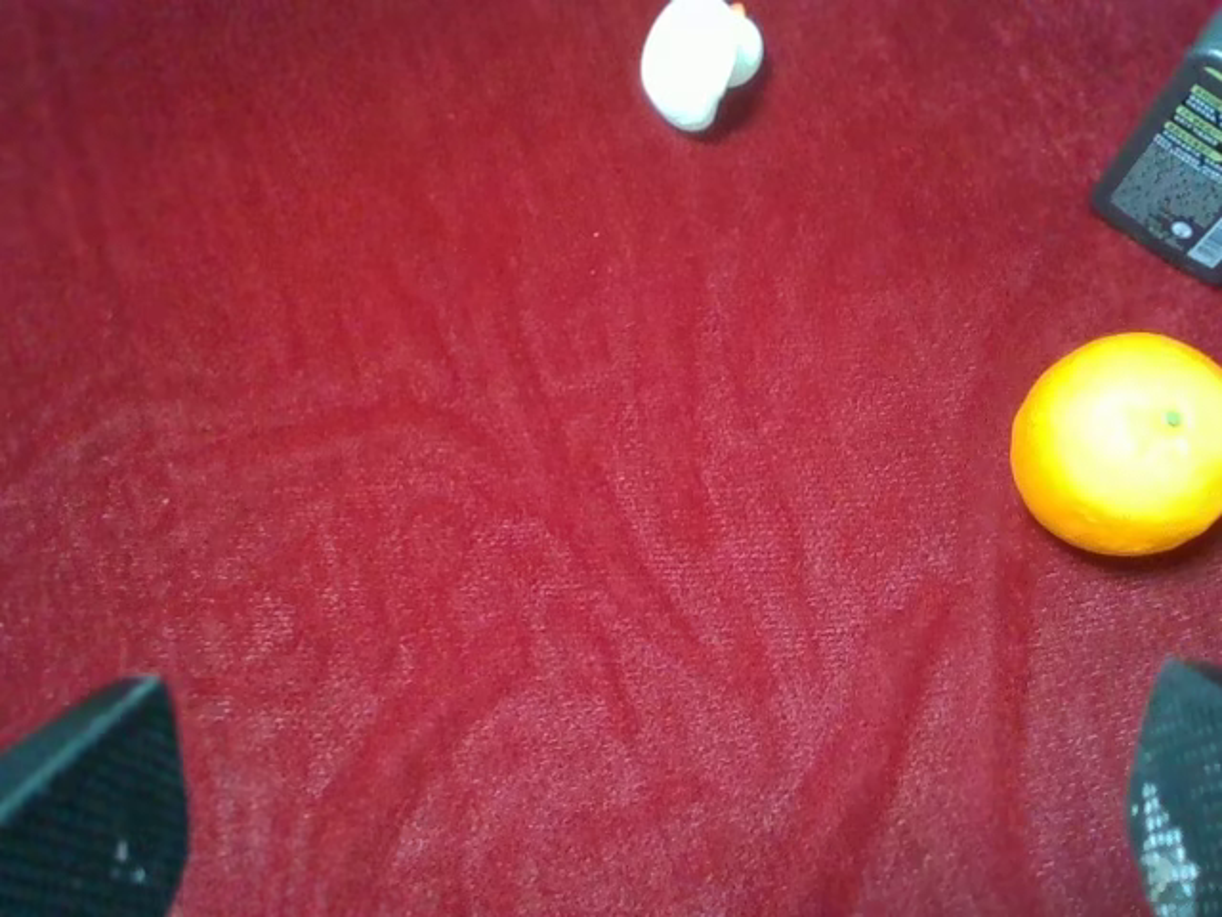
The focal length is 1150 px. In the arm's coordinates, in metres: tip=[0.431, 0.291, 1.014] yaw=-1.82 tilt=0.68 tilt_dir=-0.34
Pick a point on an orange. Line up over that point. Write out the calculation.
Orange: pixel (1117, 428)
Spot straight below the gripper: (569, 781)
Error right in the image ≈ 0.178 m
Error up in the image ≈ 0.109 m
Image right, in the arm's axes = (cos(yaw), sin(yaw)) = (cos(-1.82), sin(-1.82)) = (-0.247, -0.969)
Image up, in the arm's axes = (-sin(yaw), cos(yaw)) = (0.969, -0.247)
Move = error right × image right + error up × image up = 0.178 × (-0.247, -0.969) + 0.109 × (0.969, -0.247) = (0.062, -0.199) m
Target = tip + move = (0.431, 0.291) + (0.062, -0.199) = (0.493, 0.092) m
Length of the move = √(0.062² + (-0.199)²) = 0.208 m
Already lined up (within 0.02 m)? 0.208 ≥ 0.02, so no
